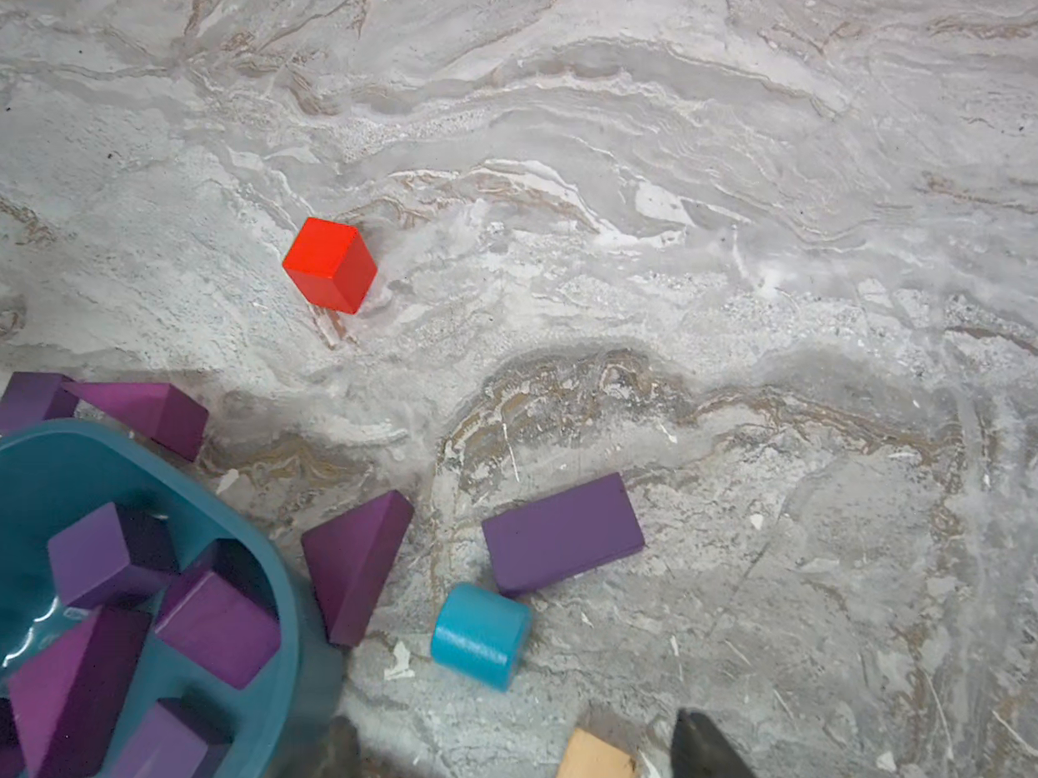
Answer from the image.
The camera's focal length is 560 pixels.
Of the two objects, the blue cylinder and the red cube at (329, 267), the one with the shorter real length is the blue cylinder.
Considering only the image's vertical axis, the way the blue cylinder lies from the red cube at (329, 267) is down.
